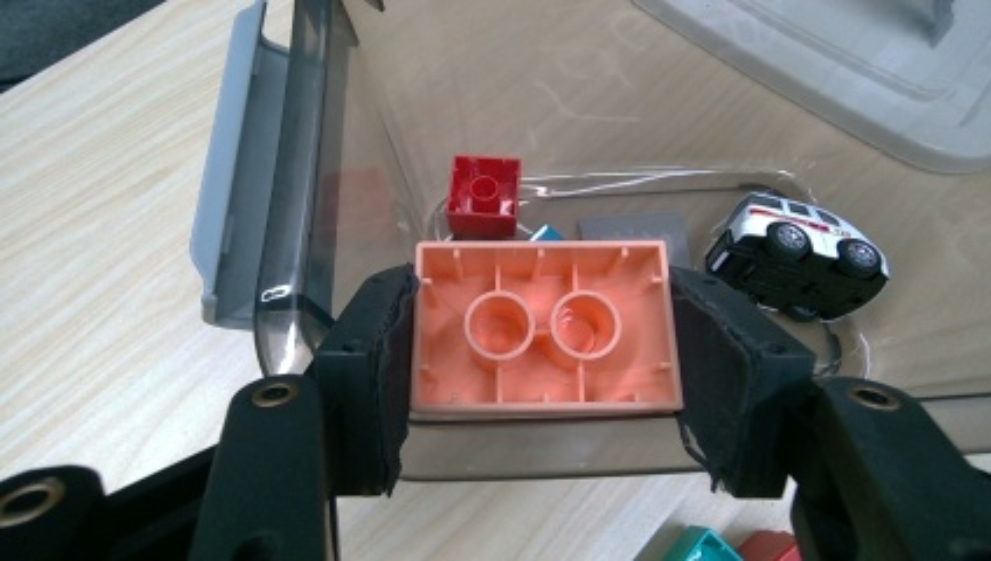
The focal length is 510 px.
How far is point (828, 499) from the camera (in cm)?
6.4
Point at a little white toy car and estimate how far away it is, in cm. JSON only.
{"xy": [788, 253], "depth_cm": 19.9}
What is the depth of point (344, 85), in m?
0.145
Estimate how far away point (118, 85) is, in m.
0.294
